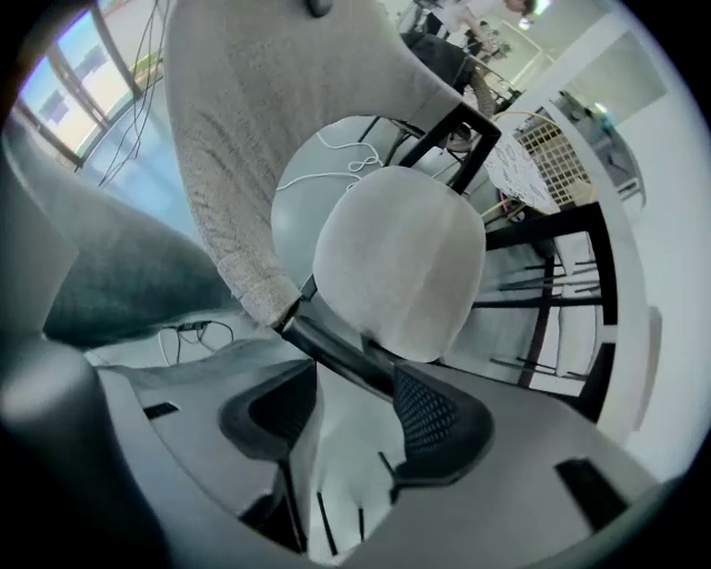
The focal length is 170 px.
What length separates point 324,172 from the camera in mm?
799

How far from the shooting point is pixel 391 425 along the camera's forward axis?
2.309ft

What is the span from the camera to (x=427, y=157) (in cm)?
93.6

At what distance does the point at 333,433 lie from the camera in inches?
26.00

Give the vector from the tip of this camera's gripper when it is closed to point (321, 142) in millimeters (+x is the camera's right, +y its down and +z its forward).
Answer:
(-199, -872, 717)

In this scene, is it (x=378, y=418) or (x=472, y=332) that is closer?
(x=378, y=418)

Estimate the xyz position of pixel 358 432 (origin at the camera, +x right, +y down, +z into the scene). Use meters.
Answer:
(0.010, 0.776, 0.677)

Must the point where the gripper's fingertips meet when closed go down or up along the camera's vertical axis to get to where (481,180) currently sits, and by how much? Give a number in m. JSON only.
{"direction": "up", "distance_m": 0.849}

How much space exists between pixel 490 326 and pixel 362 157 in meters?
1.286

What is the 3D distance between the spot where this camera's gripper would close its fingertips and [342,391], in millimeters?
763

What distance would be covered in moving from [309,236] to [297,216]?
122 mm

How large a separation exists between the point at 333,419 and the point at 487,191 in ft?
5.904

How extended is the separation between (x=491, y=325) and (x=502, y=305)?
383 millimetres

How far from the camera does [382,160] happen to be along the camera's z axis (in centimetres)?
87.0

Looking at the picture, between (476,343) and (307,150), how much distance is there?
1.495 meters

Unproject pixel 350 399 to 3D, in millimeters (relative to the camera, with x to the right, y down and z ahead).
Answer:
(-28, 571, 702)

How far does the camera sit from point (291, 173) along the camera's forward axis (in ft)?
2.525

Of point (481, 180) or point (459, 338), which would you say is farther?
point (481, 180)

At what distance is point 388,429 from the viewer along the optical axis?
2.288 ft

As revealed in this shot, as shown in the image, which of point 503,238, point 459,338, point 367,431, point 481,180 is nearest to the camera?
point 503,238

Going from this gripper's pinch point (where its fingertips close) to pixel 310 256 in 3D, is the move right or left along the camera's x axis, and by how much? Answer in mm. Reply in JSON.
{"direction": "left", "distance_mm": 199}

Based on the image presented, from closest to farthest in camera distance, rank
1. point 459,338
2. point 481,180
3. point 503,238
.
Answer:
point 503,238 → point 459,338 → point 481,180

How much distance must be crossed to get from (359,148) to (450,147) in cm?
59.8

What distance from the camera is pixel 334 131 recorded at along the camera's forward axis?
85.0 centimetres

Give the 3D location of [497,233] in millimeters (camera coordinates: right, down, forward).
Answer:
(368, -121, 354)

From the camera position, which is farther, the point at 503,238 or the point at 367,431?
the point at 367,431

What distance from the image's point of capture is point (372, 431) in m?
0.686
